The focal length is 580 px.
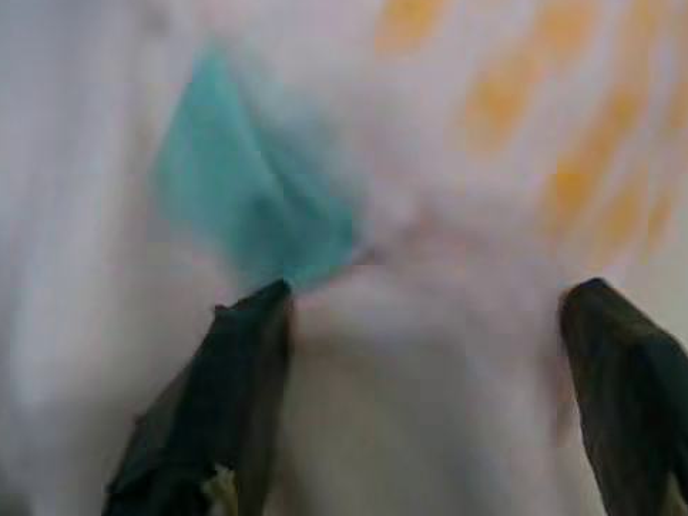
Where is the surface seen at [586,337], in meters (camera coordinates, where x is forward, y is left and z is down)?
(0.106, -0.045, 0.015)

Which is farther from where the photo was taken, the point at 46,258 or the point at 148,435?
the point at 46,258

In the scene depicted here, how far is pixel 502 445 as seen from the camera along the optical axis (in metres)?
0.096

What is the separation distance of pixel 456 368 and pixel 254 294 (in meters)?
0.038

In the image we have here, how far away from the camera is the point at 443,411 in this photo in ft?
0.321

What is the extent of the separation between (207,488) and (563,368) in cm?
6.2

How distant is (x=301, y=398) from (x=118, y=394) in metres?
0.029

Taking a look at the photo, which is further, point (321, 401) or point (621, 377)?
point (321, 401)

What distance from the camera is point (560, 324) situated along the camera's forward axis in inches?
4.31

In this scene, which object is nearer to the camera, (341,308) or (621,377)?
(621,377)

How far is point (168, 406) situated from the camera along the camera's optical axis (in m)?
0.075

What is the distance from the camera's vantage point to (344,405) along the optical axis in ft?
0.324

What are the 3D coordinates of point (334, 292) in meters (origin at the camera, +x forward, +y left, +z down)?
(0.108, 0.002, 0.006)

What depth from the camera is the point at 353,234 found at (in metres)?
0.108

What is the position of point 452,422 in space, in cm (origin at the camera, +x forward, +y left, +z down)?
(9.7, -1.8, 2.8)

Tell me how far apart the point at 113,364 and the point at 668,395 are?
3.20 inches

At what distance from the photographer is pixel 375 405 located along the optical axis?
0.323ft

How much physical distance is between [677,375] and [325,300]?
5.9 centimetres

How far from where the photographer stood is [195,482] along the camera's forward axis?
6.6cm

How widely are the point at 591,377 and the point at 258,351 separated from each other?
0.049 metres

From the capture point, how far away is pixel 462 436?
9.7cm
